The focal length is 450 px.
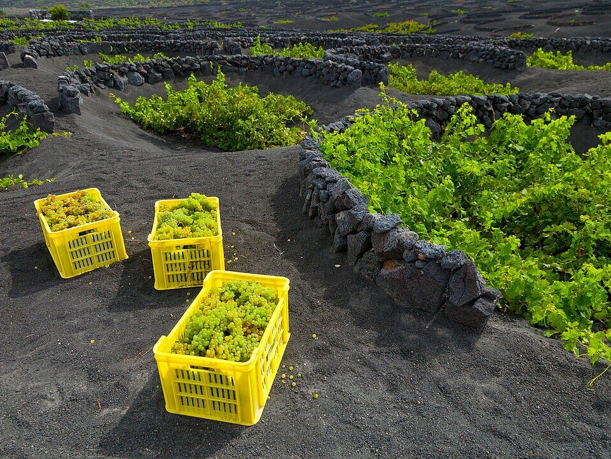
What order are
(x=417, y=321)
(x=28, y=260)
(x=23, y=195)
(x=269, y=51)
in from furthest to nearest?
(x=269, y=51)
(x=23, y=195)
(x=28, y=260)
(x=417, y=321)

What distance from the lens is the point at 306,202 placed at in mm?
5940

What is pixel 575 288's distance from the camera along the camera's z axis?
412 centimetres

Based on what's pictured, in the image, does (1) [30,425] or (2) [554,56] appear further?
(2) [554,56]

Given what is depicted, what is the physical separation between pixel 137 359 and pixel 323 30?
37.1 metres

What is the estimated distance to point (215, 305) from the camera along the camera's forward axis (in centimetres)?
356

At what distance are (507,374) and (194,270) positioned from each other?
3.04 m

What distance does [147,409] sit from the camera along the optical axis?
3.40 metres

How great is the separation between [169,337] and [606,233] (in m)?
4.67

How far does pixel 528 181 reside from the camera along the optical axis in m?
6.44

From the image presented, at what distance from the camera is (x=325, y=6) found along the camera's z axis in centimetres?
5727

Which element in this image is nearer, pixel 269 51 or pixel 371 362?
pixel 371 362

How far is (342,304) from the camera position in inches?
177

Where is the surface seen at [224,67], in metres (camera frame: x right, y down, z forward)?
(-2.81, -5.58, 15.32)

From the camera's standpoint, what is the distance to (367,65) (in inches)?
535

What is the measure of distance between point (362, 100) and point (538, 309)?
9.16 m

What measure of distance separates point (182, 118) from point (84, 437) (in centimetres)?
879

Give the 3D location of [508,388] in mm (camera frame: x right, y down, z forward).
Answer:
(1607, 1251, 3575)

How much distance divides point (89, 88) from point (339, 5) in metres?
51.7

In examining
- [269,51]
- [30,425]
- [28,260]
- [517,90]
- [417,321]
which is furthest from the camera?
[269,51]

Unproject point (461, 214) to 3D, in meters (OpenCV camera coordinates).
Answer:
(2.03, -0.20, 5.90)

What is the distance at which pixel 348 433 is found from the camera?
328 centimetres

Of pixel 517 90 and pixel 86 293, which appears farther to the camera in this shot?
pixel 517 90
